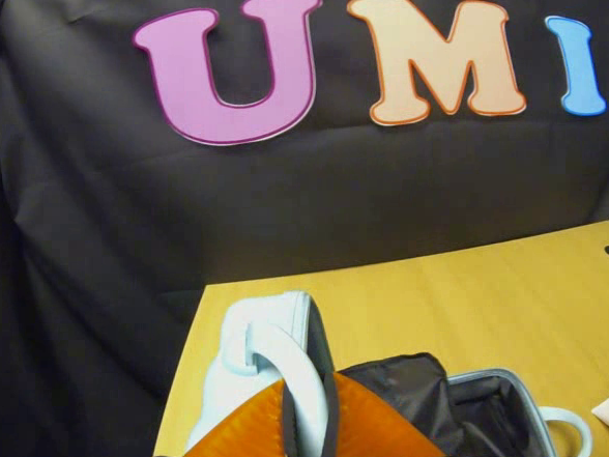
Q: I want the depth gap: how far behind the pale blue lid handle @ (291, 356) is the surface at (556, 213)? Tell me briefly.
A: Roughly 53.2cm.
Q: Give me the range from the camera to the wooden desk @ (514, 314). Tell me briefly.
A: Around 48.5cm.
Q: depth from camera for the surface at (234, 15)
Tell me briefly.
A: About 44.5cm.
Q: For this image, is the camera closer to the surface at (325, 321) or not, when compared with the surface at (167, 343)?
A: Yes
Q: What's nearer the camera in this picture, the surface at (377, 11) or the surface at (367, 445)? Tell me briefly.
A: The surface at (367, 445) is nearer.
